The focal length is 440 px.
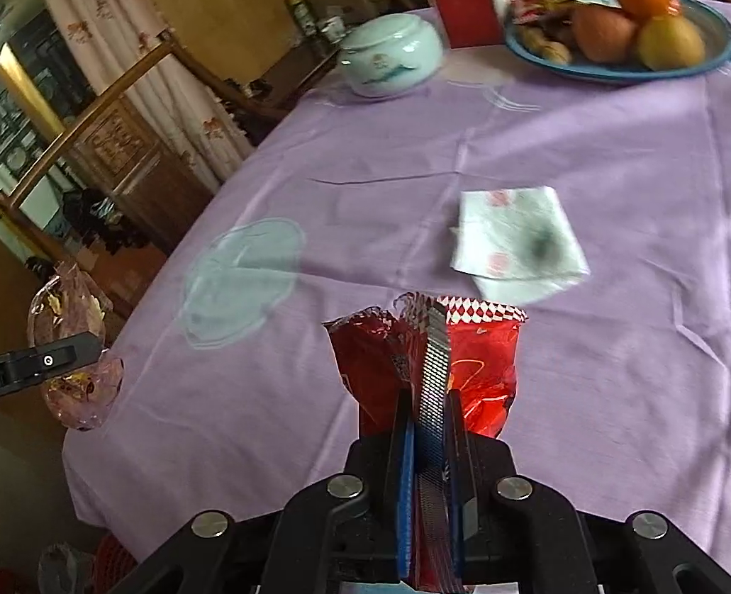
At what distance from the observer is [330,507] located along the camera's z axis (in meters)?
0.074

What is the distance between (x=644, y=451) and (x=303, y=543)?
0.674 feet

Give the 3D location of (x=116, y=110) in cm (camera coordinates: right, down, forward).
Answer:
(-57.1, -40.4, 79.6)

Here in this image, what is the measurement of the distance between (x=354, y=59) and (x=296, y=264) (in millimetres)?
294

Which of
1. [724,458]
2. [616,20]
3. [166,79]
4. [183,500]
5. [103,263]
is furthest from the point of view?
[103,263]

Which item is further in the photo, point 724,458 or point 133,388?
point 133,388

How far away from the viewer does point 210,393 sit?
354 millimetres

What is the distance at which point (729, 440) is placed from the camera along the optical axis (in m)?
0.165

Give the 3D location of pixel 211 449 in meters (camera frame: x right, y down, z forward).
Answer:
(-0.125, 0.119, 0.318)

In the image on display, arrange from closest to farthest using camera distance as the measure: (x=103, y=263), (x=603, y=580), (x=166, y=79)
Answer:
(x=603, y=580), (x=166, y=79), (x=103, y=263)

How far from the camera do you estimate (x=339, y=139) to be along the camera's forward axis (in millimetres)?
507

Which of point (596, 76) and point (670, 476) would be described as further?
point (596, 76)

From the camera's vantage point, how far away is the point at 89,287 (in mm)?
242

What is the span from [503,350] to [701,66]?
44.2 cm

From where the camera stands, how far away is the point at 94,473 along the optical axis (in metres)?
0.358

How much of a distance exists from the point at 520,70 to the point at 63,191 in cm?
419.0

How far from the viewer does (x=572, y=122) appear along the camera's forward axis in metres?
0.355

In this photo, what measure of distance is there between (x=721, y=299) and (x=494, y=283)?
158 mm

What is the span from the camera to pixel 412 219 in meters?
0.368

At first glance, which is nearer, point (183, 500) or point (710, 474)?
point (710, 474)

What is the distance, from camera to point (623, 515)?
176 mm

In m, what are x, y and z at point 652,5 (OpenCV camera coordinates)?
(0.290, -0.316, 0.310)

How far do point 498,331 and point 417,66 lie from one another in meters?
0.473
